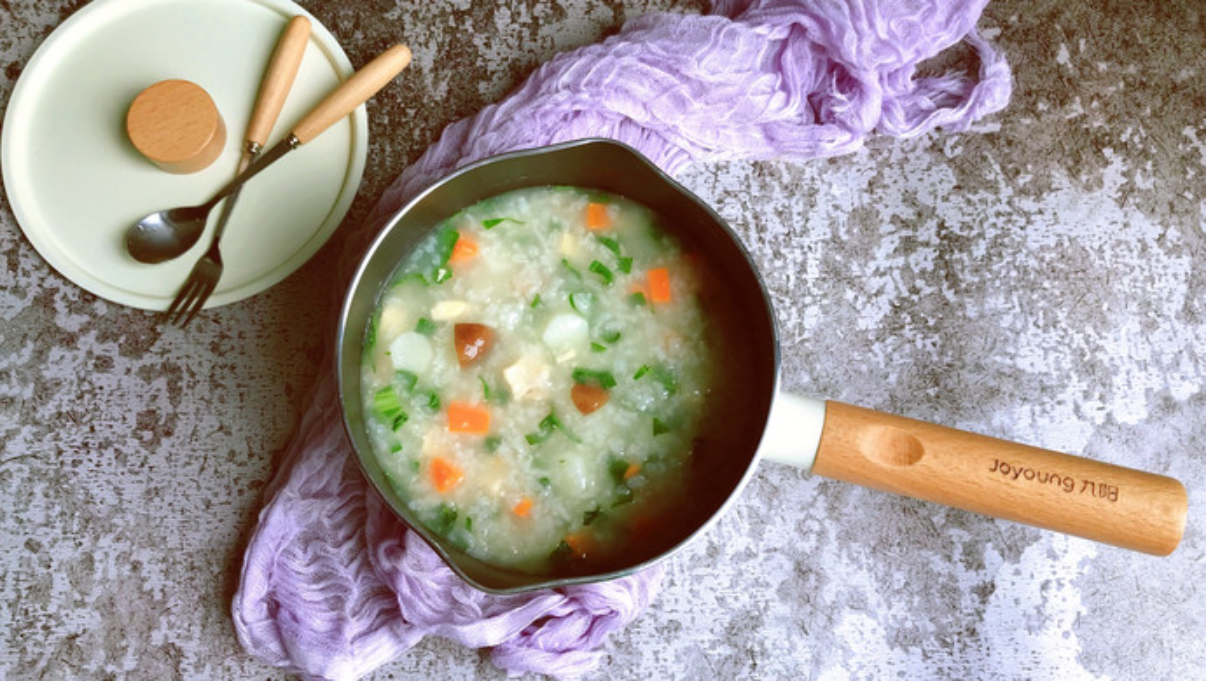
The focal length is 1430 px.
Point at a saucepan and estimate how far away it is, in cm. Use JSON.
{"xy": [755, 398], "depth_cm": 60.5}
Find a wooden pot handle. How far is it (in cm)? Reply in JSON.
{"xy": [1002, 479], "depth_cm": 58.1}
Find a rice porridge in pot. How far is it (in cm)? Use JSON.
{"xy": [544, 376], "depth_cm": 60.3}
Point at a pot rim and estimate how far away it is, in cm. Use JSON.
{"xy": [376, 288], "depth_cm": 60.1}
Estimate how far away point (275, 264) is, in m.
0.66
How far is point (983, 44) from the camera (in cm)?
68.7
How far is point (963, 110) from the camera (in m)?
0.68
